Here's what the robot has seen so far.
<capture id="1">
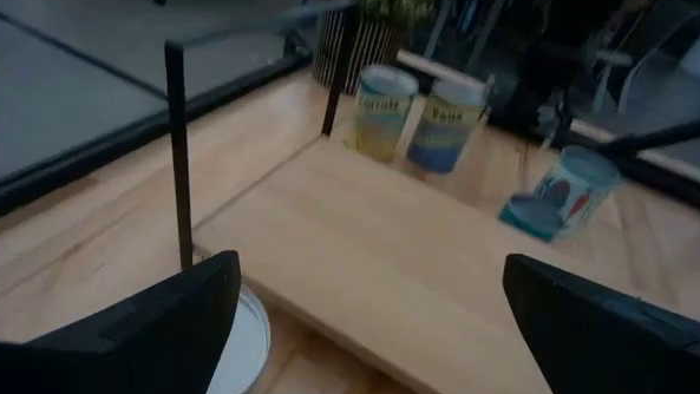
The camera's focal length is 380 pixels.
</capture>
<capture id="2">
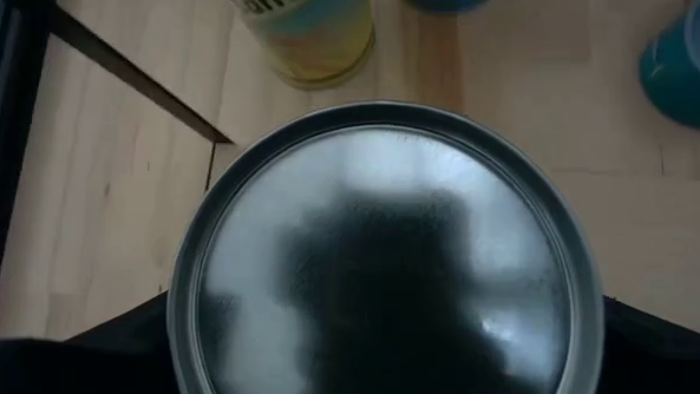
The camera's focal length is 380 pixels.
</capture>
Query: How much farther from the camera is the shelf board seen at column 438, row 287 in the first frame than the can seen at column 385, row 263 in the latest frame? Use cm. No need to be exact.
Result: 23
